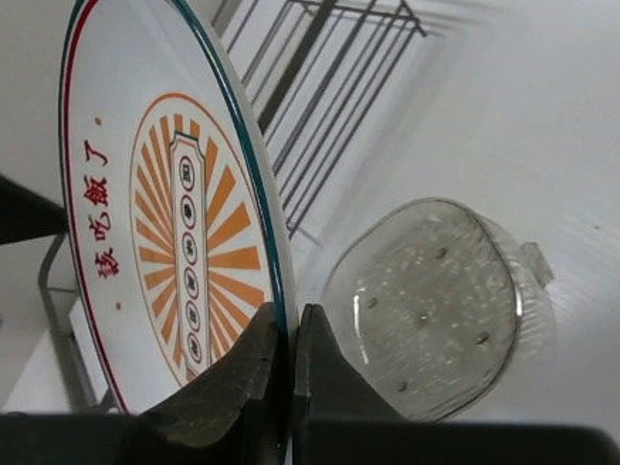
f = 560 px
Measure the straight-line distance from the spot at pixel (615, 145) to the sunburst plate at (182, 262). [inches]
Looks like 9.7in.
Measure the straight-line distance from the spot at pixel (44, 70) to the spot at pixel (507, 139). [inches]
Looks like 21.5in.
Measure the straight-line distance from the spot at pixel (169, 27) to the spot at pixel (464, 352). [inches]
Looks like 9.7in.
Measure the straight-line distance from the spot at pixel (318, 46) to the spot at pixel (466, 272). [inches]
Looks like 12.0in.
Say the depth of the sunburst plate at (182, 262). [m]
The sunburst plate at (182, 262) sits about 0.212m away.
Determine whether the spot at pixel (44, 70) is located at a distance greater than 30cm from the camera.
Yes.
